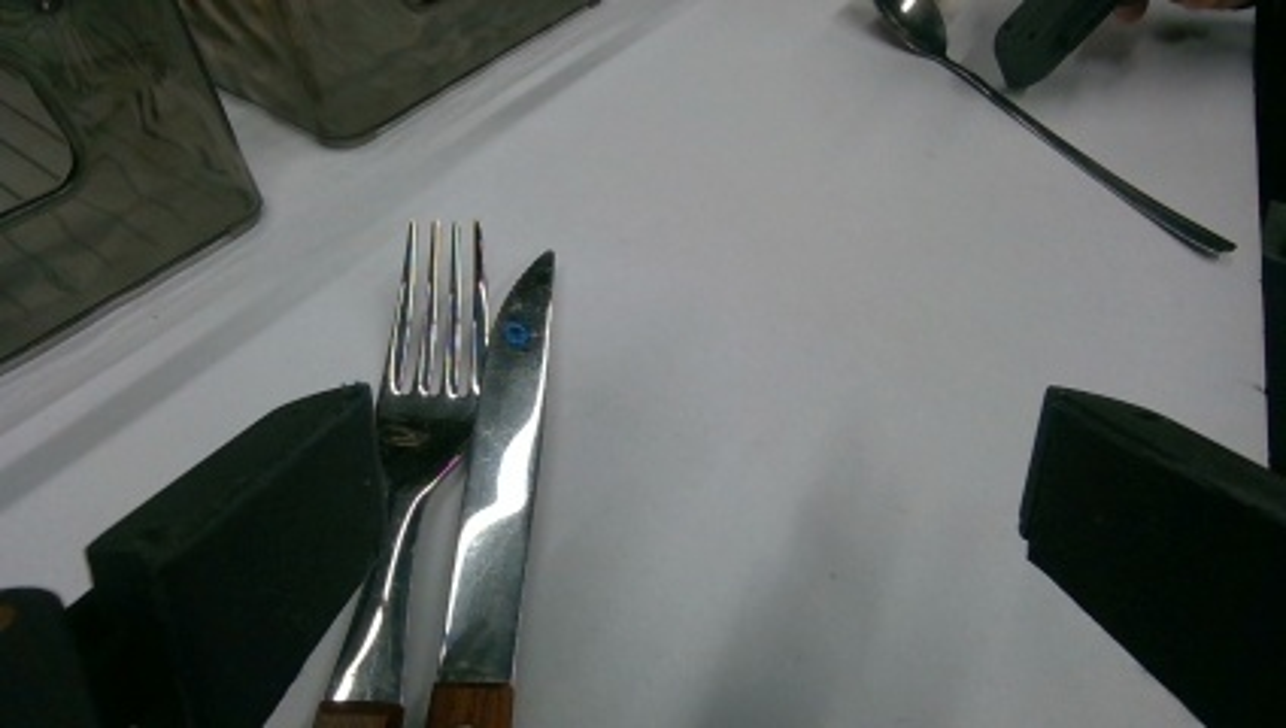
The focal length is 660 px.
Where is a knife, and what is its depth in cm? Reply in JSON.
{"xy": [483, 599], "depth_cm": 12.0}
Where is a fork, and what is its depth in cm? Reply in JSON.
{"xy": [426, 404], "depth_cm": 14.7}
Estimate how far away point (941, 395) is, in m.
0.166
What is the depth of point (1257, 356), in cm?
18.5
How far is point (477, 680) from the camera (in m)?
0.111
